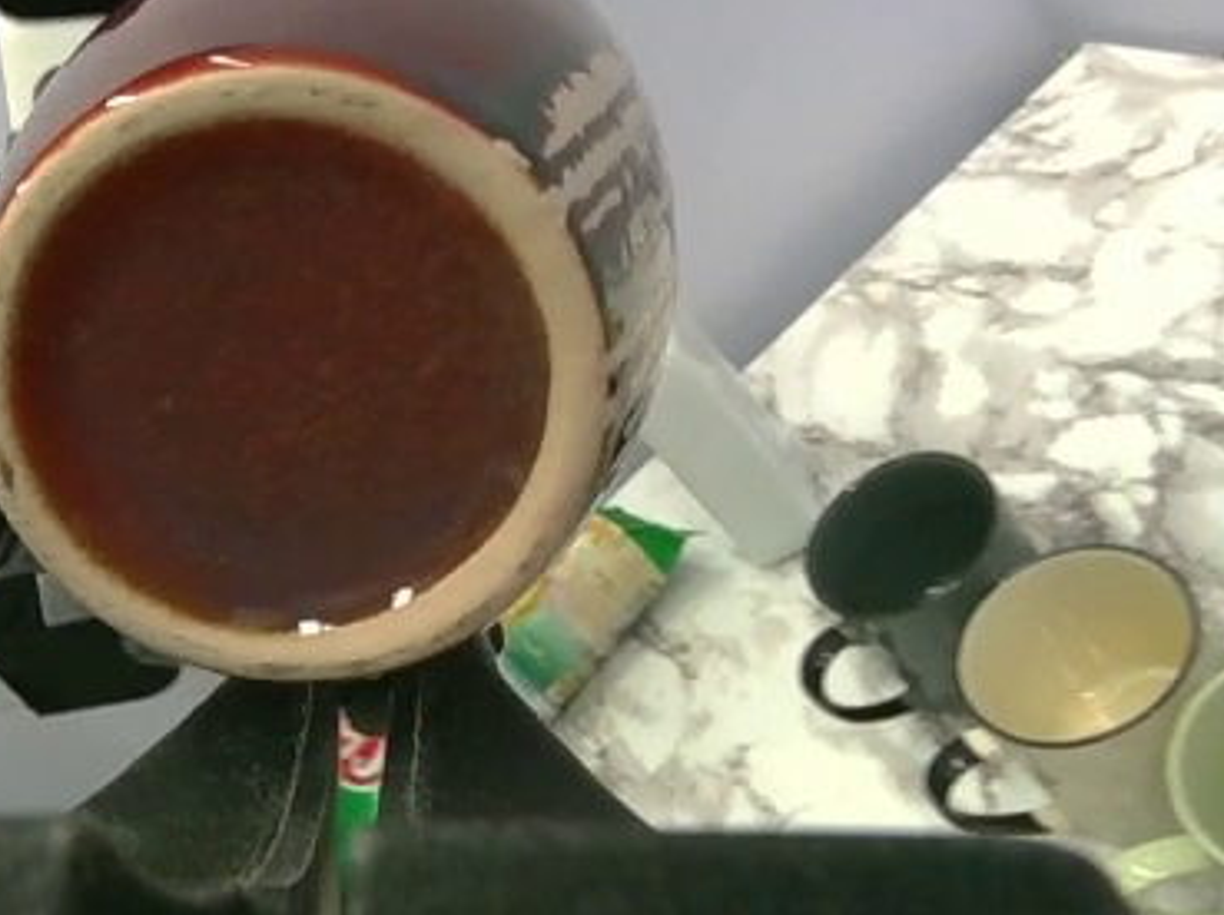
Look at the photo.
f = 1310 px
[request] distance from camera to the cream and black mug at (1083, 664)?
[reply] It's 53.4 cm away.
